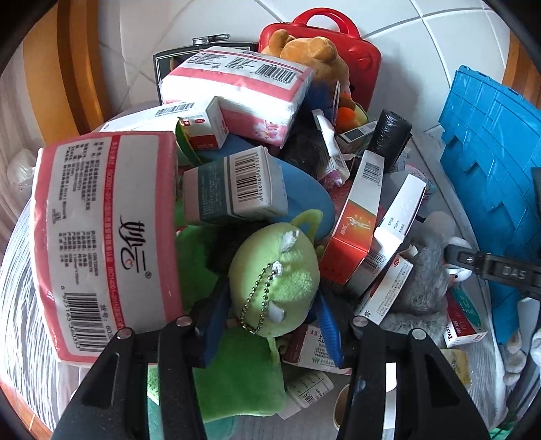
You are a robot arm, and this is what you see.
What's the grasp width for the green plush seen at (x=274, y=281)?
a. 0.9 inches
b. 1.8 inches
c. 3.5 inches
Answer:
b.
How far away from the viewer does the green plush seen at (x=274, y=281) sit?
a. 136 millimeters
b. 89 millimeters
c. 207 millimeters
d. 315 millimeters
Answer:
b.
